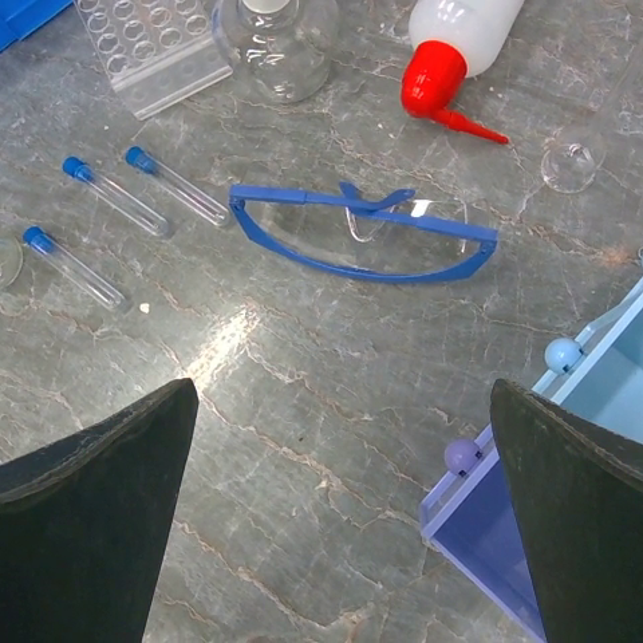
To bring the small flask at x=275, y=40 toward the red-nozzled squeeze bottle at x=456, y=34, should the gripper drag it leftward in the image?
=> No.
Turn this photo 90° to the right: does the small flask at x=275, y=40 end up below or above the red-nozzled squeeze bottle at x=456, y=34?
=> Above.
